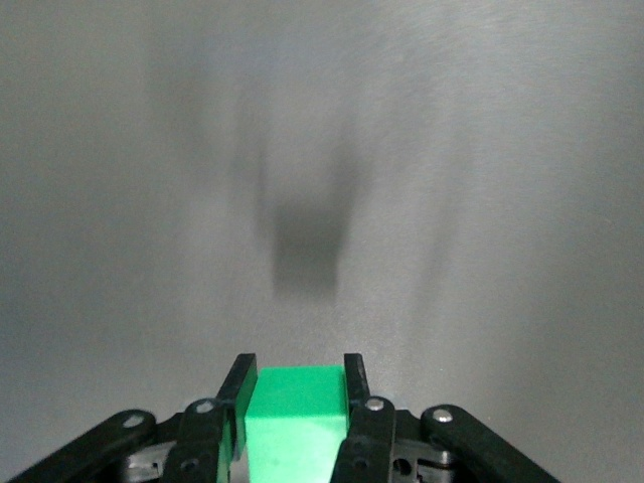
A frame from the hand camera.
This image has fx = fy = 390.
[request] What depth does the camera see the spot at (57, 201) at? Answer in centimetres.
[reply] 22.0 centimetres
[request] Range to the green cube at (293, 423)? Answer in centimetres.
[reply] 12.4 centimetres
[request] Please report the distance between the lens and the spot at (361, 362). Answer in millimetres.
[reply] 150 millimetres
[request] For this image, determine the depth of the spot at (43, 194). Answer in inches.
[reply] 8.6 inches
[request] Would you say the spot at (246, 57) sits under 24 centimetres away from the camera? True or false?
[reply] True
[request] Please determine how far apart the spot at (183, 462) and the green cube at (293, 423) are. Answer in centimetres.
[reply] 4.4 centimetres
